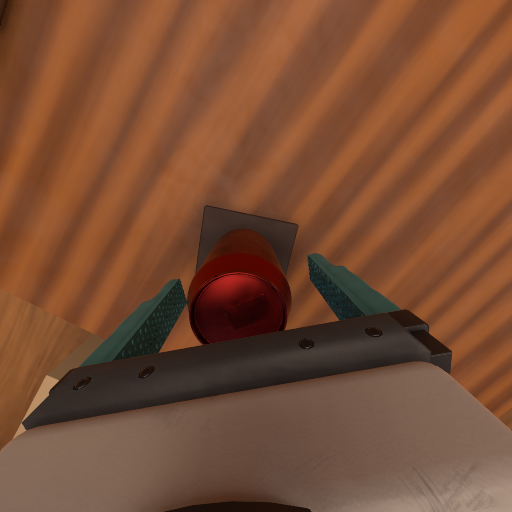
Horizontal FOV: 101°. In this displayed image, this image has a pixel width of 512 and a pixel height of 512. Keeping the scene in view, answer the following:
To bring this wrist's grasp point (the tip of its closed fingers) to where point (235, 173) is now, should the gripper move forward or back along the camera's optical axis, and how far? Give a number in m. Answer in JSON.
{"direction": "forward", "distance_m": 0.028}

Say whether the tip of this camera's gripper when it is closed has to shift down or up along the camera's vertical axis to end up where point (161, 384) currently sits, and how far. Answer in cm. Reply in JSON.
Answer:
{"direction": "down", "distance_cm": 1.6}

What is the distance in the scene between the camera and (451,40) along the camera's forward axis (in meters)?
0.19

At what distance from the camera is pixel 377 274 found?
0.25 metres

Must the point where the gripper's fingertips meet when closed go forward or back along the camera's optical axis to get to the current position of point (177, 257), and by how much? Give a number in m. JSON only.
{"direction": "forward", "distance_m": 0.050}

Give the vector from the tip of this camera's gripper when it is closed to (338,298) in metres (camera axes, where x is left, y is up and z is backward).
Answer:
(-0.055, -0.004, 0.066)

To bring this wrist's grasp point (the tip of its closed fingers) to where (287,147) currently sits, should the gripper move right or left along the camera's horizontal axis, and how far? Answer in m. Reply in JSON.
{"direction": "right", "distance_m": 0.040}

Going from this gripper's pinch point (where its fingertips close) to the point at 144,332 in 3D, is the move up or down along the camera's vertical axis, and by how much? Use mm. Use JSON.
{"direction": "down", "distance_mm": 23}

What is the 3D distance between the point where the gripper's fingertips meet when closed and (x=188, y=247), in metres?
0.09

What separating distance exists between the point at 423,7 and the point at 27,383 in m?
1.46

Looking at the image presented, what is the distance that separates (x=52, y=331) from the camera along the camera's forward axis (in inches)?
31.26

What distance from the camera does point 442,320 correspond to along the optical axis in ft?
0.89

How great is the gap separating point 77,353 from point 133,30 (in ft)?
2.61

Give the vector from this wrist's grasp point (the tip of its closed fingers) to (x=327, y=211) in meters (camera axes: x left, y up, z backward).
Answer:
(-0.086, 0.068, -0.042)

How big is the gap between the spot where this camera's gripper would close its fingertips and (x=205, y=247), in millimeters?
67

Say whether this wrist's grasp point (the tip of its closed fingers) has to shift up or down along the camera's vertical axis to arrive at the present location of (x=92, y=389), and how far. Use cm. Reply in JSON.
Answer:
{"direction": "down", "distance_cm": 2.0}

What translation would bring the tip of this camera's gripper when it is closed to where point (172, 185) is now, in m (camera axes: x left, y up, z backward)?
(0.076, 0.092, -0.029)

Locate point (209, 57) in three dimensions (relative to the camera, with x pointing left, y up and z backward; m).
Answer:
(0.041, 0.174, -0.185)

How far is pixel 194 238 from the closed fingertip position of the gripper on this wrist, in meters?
0.08

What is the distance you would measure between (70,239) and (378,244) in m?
0.34
